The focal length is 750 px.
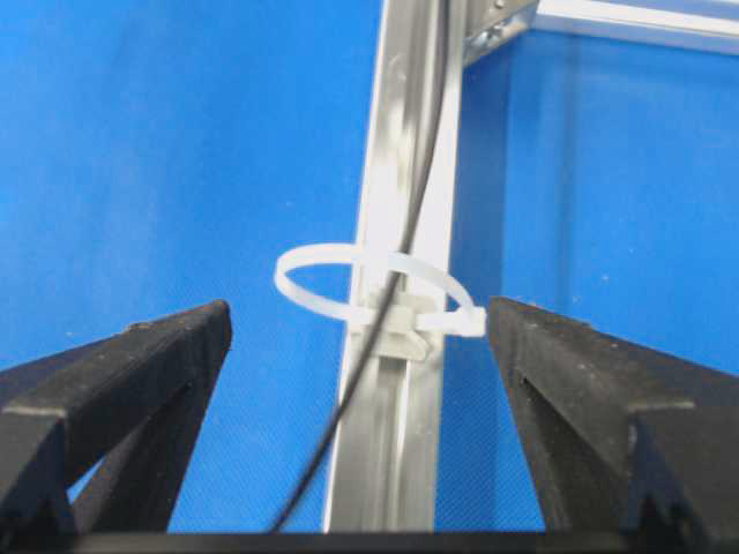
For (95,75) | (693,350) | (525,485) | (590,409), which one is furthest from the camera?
(95,75)

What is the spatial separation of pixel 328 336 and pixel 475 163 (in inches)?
3.43

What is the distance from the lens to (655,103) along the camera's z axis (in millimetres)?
294

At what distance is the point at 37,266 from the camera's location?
0.252 metres

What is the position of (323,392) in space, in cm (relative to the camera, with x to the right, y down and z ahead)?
(-1.3, 3.4, 24.1)

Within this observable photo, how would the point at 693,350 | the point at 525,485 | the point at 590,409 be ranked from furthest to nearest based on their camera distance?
the point at 693,350 > the point at 525,485 > the point at 590,409

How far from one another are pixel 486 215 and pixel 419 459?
10.1 centimetres

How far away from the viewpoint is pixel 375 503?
205 millimetres

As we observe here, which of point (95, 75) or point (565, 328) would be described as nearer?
point (565, 328)

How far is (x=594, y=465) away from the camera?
0.402 feet

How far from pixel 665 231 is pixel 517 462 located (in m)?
0.103

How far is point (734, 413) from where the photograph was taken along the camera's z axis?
9.1cm

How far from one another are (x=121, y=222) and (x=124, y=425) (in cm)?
16.8

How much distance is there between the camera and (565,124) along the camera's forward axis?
11.32 inches

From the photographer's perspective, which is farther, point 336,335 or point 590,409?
point 336,335

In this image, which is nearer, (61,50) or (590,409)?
(590,409)

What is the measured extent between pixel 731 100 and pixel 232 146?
7.71 inches

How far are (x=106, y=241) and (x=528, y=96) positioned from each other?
0.546 ft

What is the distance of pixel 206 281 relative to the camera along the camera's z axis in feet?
0.831

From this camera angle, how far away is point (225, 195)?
0.266m

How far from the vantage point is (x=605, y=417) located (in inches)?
3.90

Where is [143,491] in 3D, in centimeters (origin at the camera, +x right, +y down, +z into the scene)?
(-3.5, 3.3, 12.0)

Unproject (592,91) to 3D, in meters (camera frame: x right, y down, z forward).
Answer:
(0.089, -0.077, 0.294)
